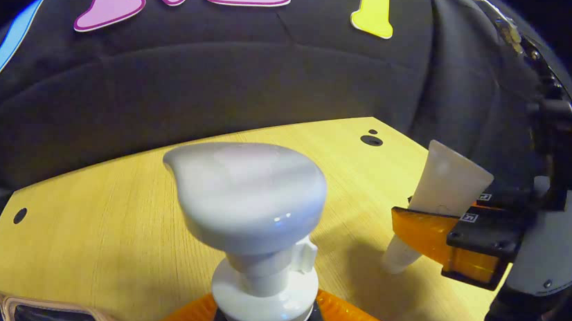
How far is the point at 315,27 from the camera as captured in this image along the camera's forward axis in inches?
14.16

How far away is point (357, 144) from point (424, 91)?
0.419 m

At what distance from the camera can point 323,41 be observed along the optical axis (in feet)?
1.275

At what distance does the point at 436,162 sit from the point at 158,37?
41.8cm

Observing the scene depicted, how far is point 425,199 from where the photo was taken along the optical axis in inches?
6.85

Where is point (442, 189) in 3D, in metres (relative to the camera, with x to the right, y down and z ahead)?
(0.133, 0.022, 0.154)

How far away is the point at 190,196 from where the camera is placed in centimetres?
5.9

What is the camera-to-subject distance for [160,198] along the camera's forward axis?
296 mm

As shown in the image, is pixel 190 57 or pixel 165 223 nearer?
pixel 165 223

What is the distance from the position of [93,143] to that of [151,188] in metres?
0.194

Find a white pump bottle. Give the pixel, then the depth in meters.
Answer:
(255, 226), 0.054 meters

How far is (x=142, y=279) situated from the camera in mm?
180

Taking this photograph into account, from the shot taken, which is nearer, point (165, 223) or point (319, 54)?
point (165, 223)

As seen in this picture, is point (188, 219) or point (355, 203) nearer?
point (188, 219)

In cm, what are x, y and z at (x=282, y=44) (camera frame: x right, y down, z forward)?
(-0.2, -24.8, 36.6)

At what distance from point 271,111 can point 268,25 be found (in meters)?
0.207

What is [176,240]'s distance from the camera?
236 millimetres

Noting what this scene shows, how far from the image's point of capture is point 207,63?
0.340 m
